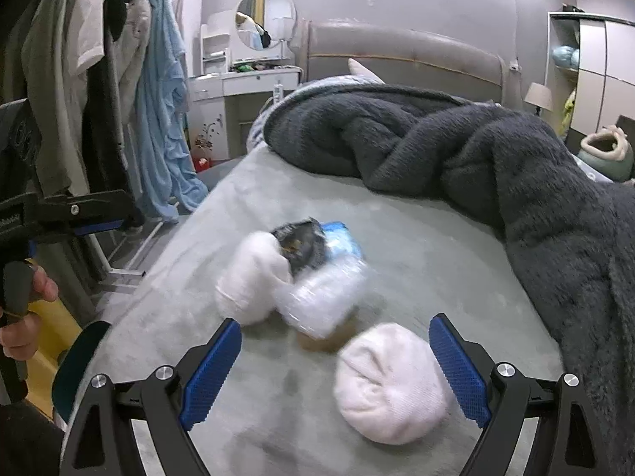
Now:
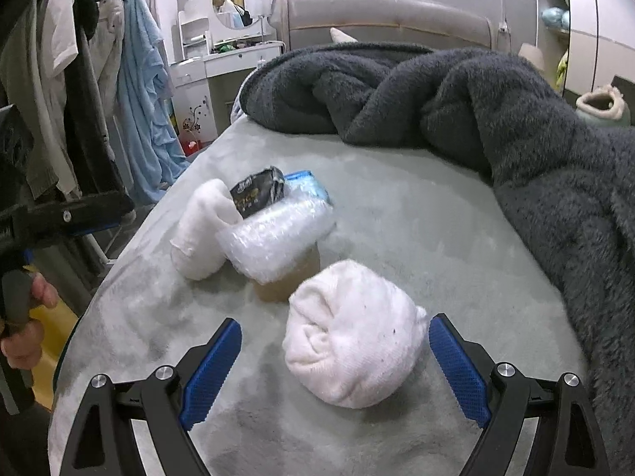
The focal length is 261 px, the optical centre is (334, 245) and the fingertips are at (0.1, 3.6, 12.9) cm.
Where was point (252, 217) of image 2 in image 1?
[305, 276]
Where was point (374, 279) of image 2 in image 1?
[420, 343]
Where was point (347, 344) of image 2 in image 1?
[401, 398]
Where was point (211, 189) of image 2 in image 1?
[265, 245]
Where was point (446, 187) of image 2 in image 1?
[464, 244]
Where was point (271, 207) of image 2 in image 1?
[322, 268]
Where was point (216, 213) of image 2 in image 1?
[272, 271]
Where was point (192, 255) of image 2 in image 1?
[247, 309]
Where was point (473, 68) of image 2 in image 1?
[499, 133]
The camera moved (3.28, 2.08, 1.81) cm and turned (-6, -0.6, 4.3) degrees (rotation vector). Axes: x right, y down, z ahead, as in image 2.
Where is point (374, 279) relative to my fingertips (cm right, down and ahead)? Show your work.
Match in image 1: (420, 343)
Lens distortion: too large to triangulate
Depth ~ 11.4 cm
Right of the camera = (x - centre x) * depth / focal length = (374 - 334) * 11.4 / 261 = 1.7 cm
Down from the camera = (y - centre y) * depth / focal length = (279 - 245) * 11.4 / 261 = 1.5 cm
Offset = (right, down, depth) - fingertips = (1.7, 1.5, 11.4) - (0.1, 3.6, 12.9) = (1.6, -2.1, -1.5) cm
Would closing now pinch that exact spot? no
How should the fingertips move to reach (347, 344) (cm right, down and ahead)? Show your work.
Match in image 1: (401, 398)
Lens distortion: too large to triangulate
Depth ~ 9.4 cm
Right of the camera ~ 0.5 cm
Down from the camera ~ 3.8 cm
Offset = (right, down, depth) - fingertips = (0.5, 3.8, 9.4) - (0.1, 3.6, 12.9) = (0.4, 0.2, -3.5) cm
Would closing now pinch that exact spot? maybe
